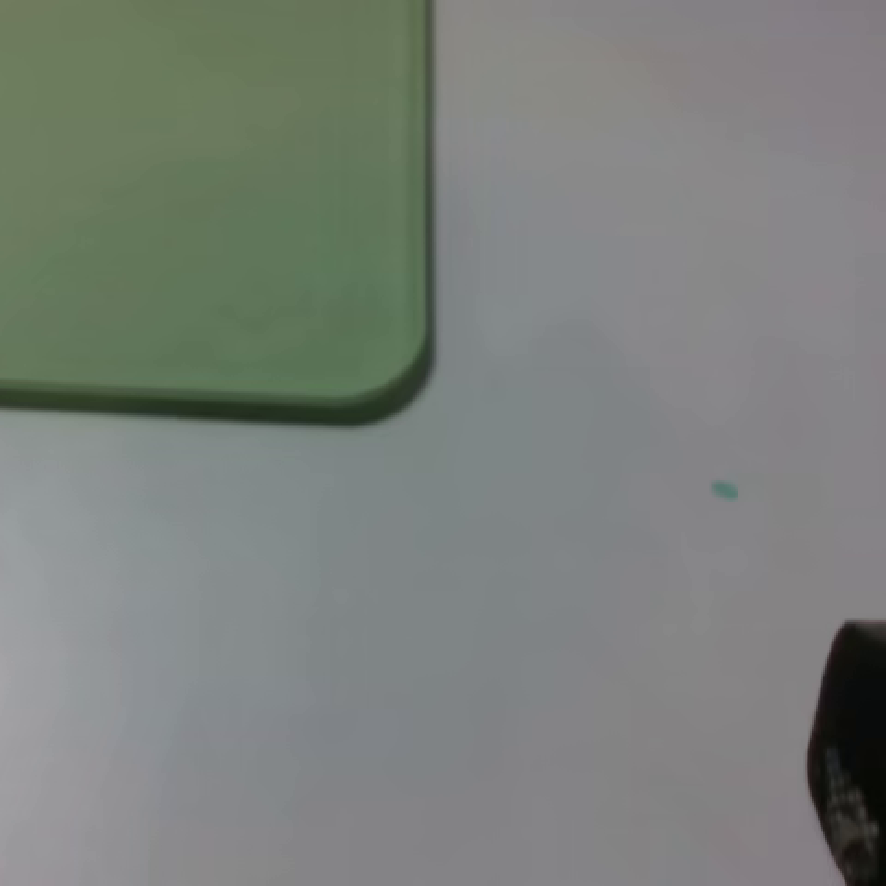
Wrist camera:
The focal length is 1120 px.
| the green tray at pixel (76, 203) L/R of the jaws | Left. |
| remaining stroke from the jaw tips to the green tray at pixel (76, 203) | 29 centimeters. |
